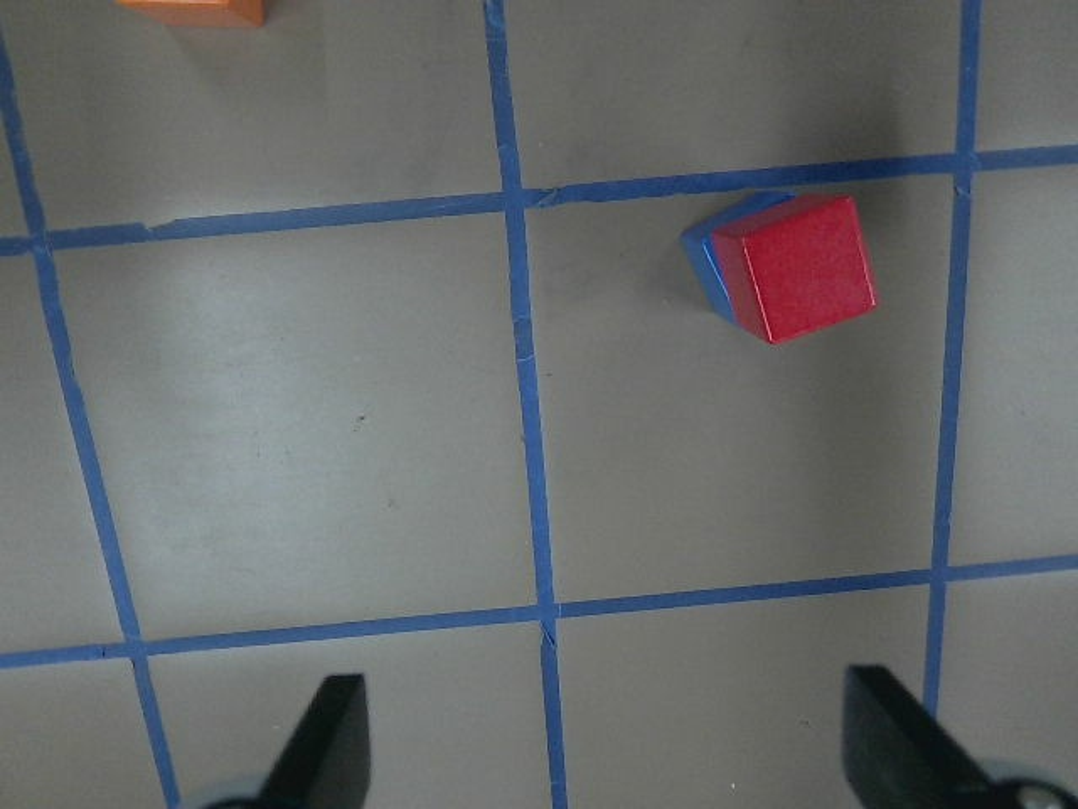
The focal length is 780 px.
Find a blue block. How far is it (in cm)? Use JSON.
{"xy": [698, 236], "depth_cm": 38.1}
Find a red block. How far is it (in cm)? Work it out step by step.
Position in the image: (795, 257)
Endpoints: (728, 290), (863, 245)
Apparent size = sqrt((863 - 728)^2 + (290 - 245)^2) = 142 px
Physical size: about 5.8 cm
Distance = focal length * physical size / apparent size = 780 * 5.8 / 142 = 31.9 cm
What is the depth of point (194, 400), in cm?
42.8
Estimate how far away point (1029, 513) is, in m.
0.47
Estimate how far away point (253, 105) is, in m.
0.39
